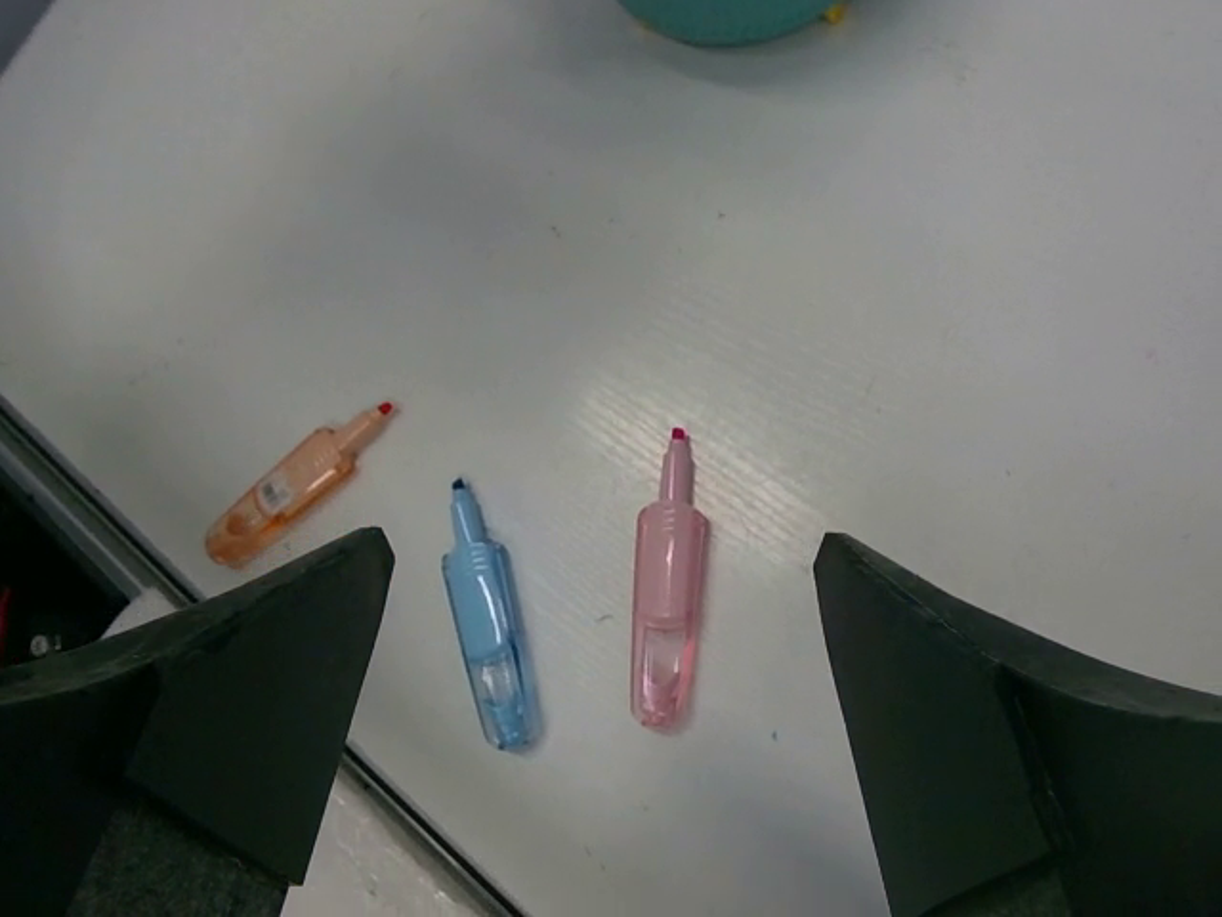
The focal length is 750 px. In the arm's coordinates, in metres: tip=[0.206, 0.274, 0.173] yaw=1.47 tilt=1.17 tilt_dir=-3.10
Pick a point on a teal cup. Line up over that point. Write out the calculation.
Teal cup: pixel (718, 33)
Spot straight below the gripper: (737, 605)
Gap right in the image ≈ 0.007 m, after correcting for the viewing angle (in raw pixels, the point is left of the landing spot)
Gap up in the image ≈ 0.237 m
Image right, in the arm's axes = (cos(yaw), sin(yaw)) = (cos(1.47), sin(1.47)) = (0.101, 0.995)
Image up, in the arm's axes = (-sin(yaw), cos(yaw)) = (-0.995, 0.101)
Move = gap right × image right + gap up × image up = 0.007 × (0.101, 0.995) + 0.237 × (-0.995, 0.101) = (-0.235, 0.031) m
New position = tip + move = (0.206, 0.274) + (-0.235, 0.031) = (-0.029, 0.305) m
Length of the move = √((-0.235)² + 0.031²) = 0.237 m
Lined up to begin with (within 0.02 m)? 0.237 ≥ 0.02, so no
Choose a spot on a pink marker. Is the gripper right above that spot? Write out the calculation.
Pink marker: pixel (673, 530)
Spot straight below the gripper: (737, 605)
Gap right in the image ≈ -0.022 m
Gap up in the image ≈ 0.028 m
Image right, in the arm's axes = (cos(yaw), sin(yaw)) = (cos(1.47), sin(1.47)) = (0.101, 0.995)
Image up, in the arm's axes = (-sin(yaw), cos(yaw)) = (-0.995, 0.101)
Move = gap right × image right + gap up × image up = -0.022 × (0.101, 0.995) + 0.028 × (-0.995, 0.101) = (-0.030, -0.019) m
New position = tip + move = (0.206, 0.274) + (-0.030, -0.019) = (0.176, 0.255) m
Length of the move = √((-0.030)² + (-0.019)²) = 0.036 m
Lined up (within 0.02 m)? 0.036 ≥ 0.02, so no
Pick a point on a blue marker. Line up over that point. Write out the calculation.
Blue marker: pixel (482, 591)
Spot straight below the gripper: (737, 605)
Gap right in the image ≈ -0.102 m
Gap up in the image ≈ 0.007 m
Image right, in the arm's axes = (cos(yaw), sin(yaw)) = (cos(1.47), sin(1.47)) = (0.101, 0.995)
Image up, in the arm's axes = (-sin(yaw), cos(yaw)) = (-0.995, 0.101)
Move = gap right × image right + gap up × image up = -0.102 × (0.101, 0.995) + 0.007 × (-0.995, 0.101) = (-0.017, -0.101) m
New position = tip + move = (0.206, 0.274) + (-0.017, -0.101) = (0.189, 0.173) m
Length of the move = √((-0.017)² + (-0.101)²) = 0.102 m
Lined up to begin with (within 0.02 m)? 0.102 ≥ 0.02, so no
